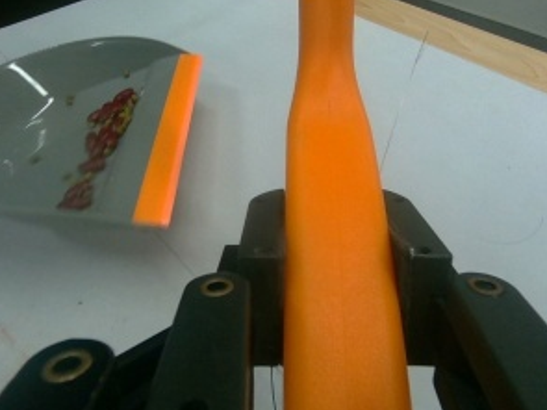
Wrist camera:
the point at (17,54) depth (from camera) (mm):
399
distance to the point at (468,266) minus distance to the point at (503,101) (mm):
-91
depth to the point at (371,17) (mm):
455
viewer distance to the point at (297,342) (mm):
74
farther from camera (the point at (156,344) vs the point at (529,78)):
point at (529,78)
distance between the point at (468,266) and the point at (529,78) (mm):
245
